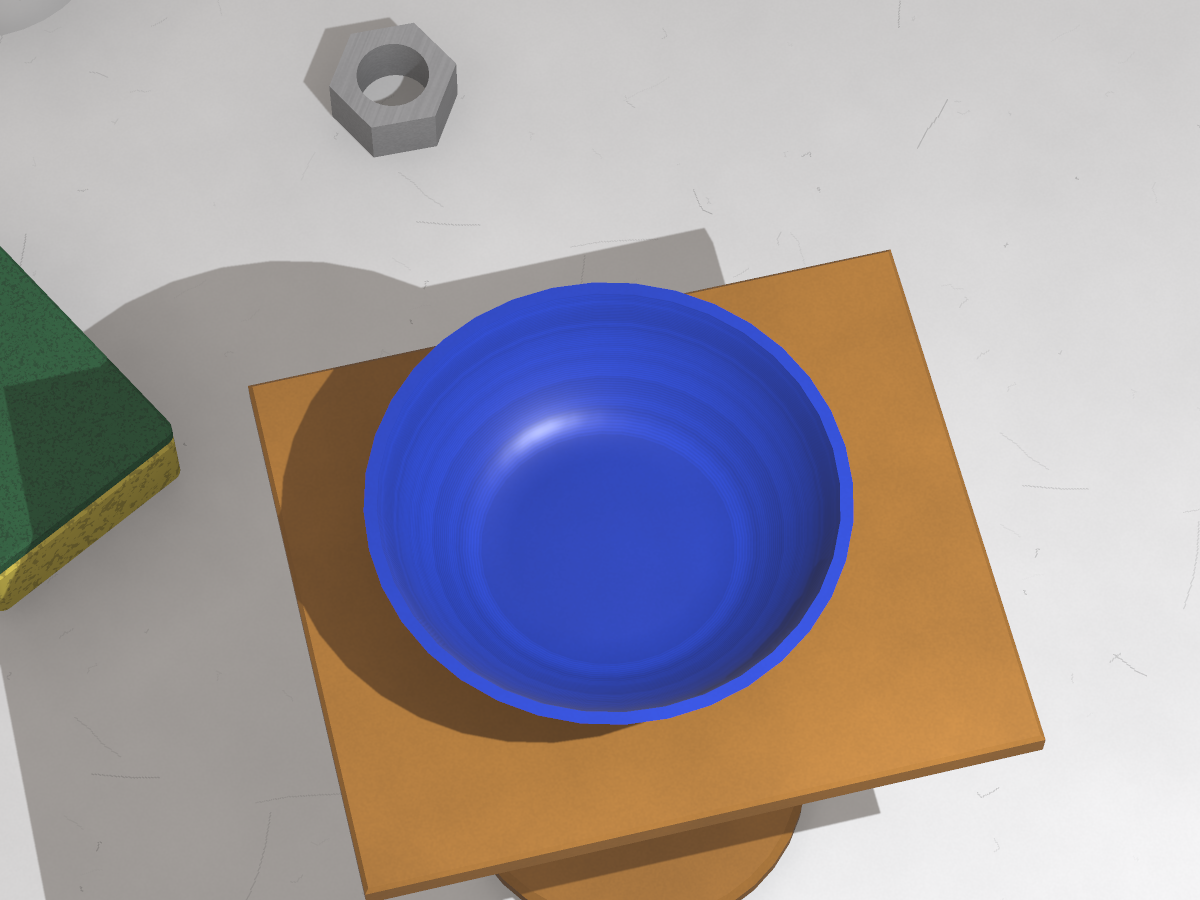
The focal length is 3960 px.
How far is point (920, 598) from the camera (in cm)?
93.0
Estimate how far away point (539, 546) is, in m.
0.931
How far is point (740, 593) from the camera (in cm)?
92.3
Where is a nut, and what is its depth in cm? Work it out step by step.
Pixel: (388, 60)
Edges: (331, 101), (456, 78)
Size in pixels = sqrt((456 - 331)^2 + (101 - 78)^2) = 127 px
True size: about 3.6 cm
Depth = focal length * true size / size in pixels = 3960 * 3.6 / 127 = 112.3 cm
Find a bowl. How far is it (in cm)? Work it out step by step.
Pixel: (608, 503)
Edges: (364, 497), (852, 509)
Size in pixels = sqrt((852 - 364)^2 + (509 - 497)^2) = 488 px
True size: about 11.2 cm
Depth = focal length * true size / size in pixels = 3960 * 11.2 / 488 = 90.9 cm
